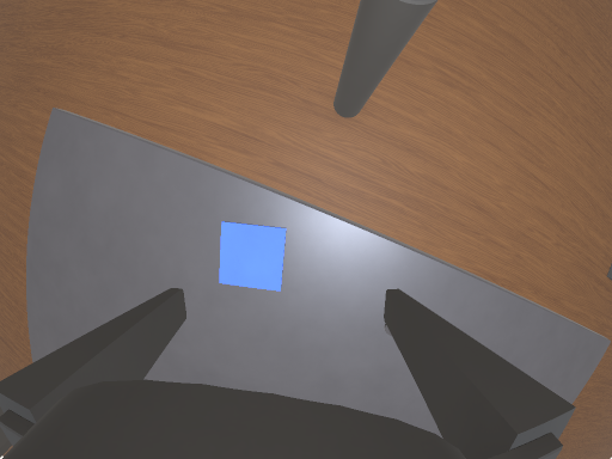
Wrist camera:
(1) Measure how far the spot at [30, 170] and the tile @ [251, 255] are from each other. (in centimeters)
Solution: As the crow flies, the spot at [30, 170] to the tile @ [251, 255] is 140.4 cm.
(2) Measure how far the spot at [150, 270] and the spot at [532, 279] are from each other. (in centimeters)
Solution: As the crow flies, the spot at [150, 270] to the spot at [532, 279] is 129.1 cm.
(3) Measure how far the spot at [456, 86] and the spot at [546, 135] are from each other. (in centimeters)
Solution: As the crow flies, the spot at [456, 86] to the spot at [546, 135] is 45.5 cm.
